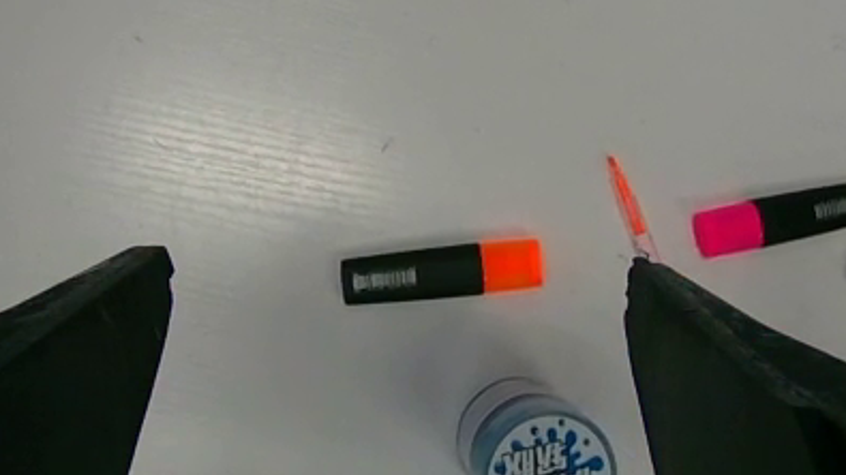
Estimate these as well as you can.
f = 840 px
the orange-capped highlighter depth along approach from the fingertips: 6.3 inches
TCP advance needed to reach the thin orange pen: 7.9 inches
lateral move to align with the orange-capped highlighter: 1.1 inches to the right
the thin orange pen horizontal side vs hand: right
